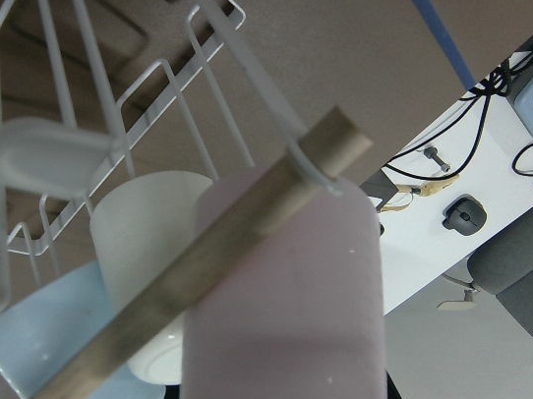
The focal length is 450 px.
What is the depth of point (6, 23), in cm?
22.6
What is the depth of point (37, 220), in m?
0.33
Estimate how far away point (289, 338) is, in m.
0.12
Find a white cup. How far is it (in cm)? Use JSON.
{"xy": [143, 222], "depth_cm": 18.8}
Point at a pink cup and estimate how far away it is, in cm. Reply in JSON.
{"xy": [284, 342], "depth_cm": 12.0}
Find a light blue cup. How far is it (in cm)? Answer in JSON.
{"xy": [35, 335], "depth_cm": 19.2}
